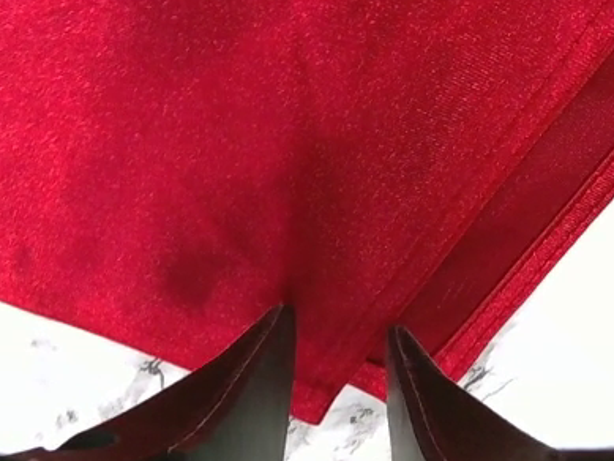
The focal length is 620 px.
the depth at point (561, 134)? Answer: I'd say 0.120 metres.
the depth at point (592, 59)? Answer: I'd say 0.111 metres.
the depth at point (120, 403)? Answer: I'd say 0.182 metres.
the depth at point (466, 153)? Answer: I'd say 0.124 metres.
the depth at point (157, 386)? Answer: I'd say 0.176 metres.
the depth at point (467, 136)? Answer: I'd say 0.122 metres.
